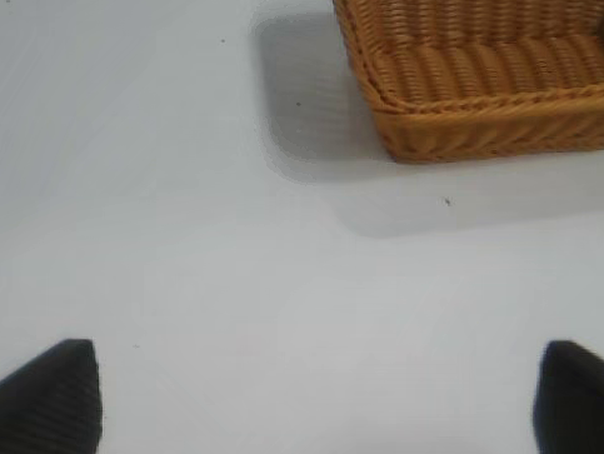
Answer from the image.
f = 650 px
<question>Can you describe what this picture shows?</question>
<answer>A brown woven basket sits on a mostly empty white surface, with two dark gripper tips showing at the lower corners.</answer>
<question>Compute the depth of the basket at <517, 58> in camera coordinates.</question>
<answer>49.9 cm</answer>
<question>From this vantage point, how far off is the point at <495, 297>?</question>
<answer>37.9 cm</answer>
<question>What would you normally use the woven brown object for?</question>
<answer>Holding or carrying things</answer>
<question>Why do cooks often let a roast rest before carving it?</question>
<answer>So it keeps more of its juices</answer>
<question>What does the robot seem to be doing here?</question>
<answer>The gripper is open over a mostly empty surface near a basket, but the exact task isn't clear.</answer>
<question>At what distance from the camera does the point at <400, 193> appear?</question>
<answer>42.7 cm</answer>
